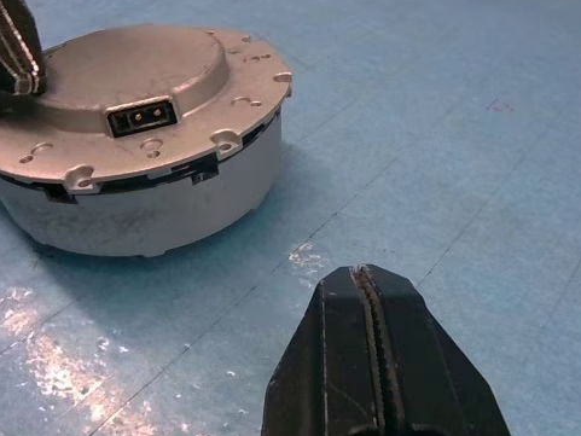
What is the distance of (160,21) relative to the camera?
27.0cm

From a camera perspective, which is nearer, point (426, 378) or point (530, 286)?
point (426, 378)

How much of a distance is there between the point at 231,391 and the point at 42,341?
5.5 centimetres

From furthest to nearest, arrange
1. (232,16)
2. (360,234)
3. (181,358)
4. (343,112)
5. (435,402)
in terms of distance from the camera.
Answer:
(232,16) → (343,112) → (360,234) → (181,358) → (435,402)

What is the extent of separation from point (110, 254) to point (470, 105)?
0.169 meters

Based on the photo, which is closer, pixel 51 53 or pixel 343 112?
pixel 51 53

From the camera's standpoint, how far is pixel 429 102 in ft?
0.722

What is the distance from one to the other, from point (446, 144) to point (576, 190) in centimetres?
5.2

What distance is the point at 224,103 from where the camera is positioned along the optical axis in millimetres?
141

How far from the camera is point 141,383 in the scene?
0.124 meters

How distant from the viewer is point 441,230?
0.536 ft

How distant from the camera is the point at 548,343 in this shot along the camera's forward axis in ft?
0.437

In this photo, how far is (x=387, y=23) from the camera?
0.273 m

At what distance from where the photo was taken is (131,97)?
13.1 centimetres

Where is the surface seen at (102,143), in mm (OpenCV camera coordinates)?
(-50, -20, 129)

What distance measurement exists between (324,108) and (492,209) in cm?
8.6

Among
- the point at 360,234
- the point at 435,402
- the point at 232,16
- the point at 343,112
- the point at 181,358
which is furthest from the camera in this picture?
the point at 232,16

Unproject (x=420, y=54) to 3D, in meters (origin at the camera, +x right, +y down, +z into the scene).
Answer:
(0.069, -0.085, 0.250)

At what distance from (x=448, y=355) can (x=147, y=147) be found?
92 mm

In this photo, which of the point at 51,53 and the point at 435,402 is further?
the point at 51,53

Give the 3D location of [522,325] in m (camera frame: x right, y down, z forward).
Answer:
(0.068, 0.032, 0.137)

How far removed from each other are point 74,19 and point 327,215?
20.3 cm

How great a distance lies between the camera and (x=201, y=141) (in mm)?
127
